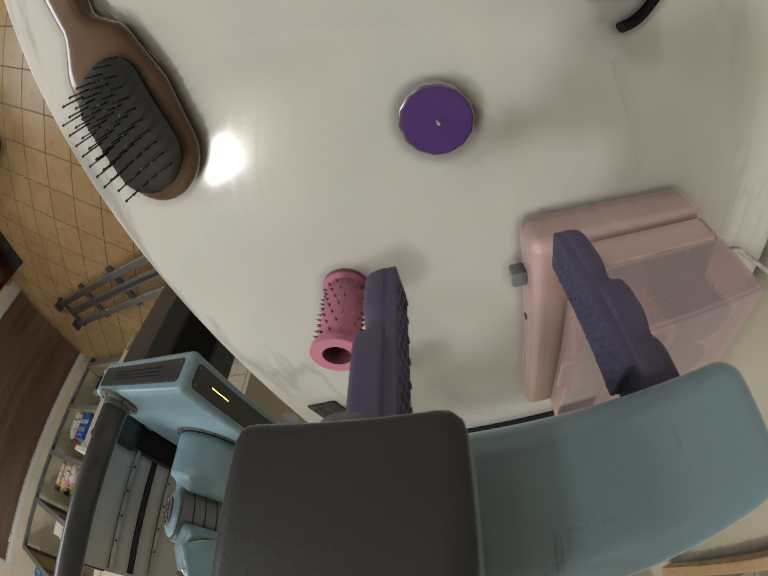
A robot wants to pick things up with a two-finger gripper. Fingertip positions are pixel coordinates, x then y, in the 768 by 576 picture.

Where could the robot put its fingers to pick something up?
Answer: [[382, 139], [485, 92]]

